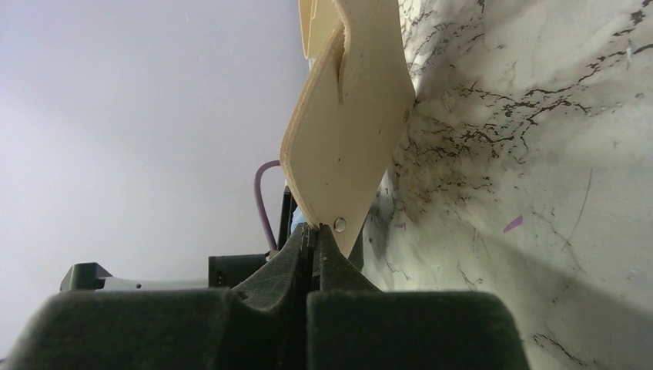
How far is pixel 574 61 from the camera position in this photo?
88 mm

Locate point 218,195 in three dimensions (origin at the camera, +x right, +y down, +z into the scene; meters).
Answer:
(-0.266, 0.020, 0.809)

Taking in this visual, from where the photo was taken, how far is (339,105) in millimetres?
130

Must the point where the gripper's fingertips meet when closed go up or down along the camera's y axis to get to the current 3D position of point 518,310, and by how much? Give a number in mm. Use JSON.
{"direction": "down", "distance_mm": 26}

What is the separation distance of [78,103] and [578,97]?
0.892 m

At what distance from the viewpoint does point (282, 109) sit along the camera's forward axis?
0.787 m

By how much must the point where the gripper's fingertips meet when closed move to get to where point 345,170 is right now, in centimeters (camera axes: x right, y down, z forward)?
(1.3, -2.6, 0.2)

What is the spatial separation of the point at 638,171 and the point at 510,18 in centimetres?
6.4

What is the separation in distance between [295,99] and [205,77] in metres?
0.205

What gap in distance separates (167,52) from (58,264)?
0.565 m

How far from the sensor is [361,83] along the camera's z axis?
0.449 ft

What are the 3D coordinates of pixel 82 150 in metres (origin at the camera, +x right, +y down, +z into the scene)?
(-0.549, -0.081, 0.740)

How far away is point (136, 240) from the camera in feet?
2.628

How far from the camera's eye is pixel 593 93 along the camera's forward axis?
0.274 feet

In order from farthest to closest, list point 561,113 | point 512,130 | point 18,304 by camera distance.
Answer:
point 18,304 → point 512,130 → point 561,113

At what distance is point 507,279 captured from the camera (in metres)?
0.124

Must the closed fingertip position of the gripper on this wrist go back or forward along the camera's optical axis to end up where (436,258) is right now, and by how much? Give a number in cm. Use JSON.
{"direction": "forward", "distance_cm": 3.4}

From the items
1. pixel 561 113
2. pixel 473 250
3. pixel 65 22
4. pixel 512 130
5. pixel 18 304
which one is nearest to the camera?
pixel 561 113

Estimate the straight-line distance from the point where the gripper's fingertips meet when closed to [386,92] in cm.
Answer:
7.6

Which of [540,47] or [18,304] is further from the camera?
[18,304]

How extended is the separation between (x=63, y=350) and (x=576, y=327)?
0.118 m

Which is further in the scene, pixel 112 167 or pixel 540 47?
pixel 112 167

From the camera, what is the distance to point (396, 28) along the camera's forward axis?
15.0 cm

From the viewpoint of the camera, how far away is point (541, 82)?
0.099m

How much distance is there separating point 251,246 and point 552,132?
814mm

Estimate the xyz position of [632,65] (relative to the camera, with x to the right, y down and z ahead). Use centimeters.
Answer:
(6.8, -2.7, 7.4)
